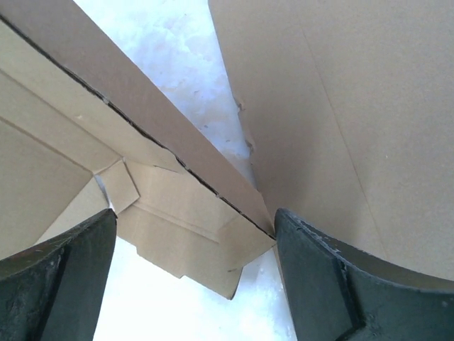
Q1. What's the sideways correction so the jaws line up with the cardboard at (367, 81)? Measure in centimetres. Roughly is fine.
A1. Right by 11 centimeters

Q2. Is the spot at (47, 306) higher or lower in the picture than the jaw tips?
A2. Lower

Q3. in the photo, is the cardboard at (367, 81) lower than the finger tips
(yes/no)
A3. No

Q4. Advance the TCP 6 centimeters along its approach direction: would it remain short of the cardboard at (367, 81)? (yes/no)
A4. Yes

